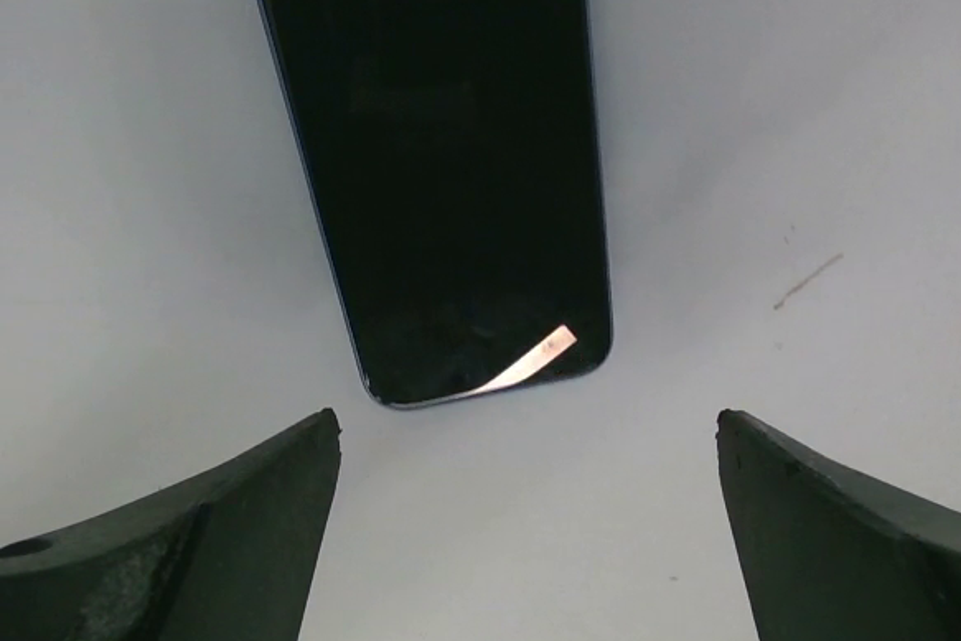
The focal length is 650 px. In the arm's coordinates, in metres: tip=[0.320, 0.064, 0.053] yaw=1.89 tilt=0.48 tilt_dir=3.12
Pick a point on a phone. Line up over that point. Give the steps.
Phone: pixel (437, 78)
Where the gripper would land: (506, 365)
Error right in the picture ≈ -0.013 m
Error up in the picture ≈ 0.074 m
Picture right, in the arm's axes = (cos(yaw), sin(yaw)) = (cos(1.89), sin(1.89)) = (-0.314, 0.949)
Picture up, in the arm's axes = (-sin(yaw), cos(yaw)) = (-0.949, -0.314)
Move = error right × picture right + error up × picture up = -0.013 × (-0.314, 0.949) + 0.074 × (-0.949, -0.314) = (-0.066, -0.036) m
New position = tip + move = (0.320, 0.064) + (-0.066, -0.036) = (0.254, 0.028) m
Distance to move = √((-0.066)² + (-0.036)²) = 0.075 m
Lined up to begin with (within 0.02 m)? 0.075 ≥ 0.02, so no
